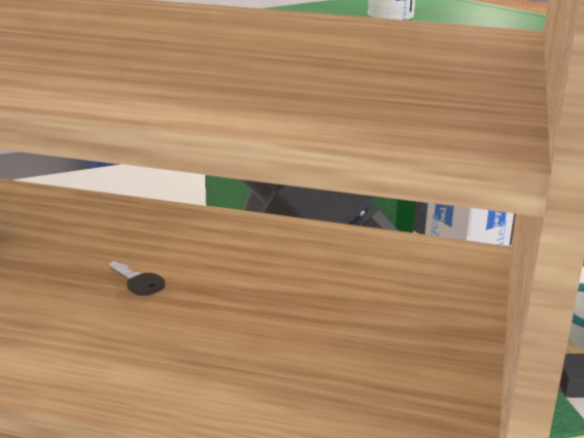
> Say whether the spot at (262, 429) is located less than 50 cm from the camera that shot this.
Yes
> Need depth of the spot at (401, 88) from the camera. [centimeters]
Roughly 31.6 cm
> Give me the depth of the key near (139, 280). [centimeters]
Roughly 43.0 cm
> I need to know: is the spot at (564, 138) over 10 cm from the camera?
Yes
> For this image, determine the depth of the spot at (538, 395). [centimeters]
Roughly 26.5 cm
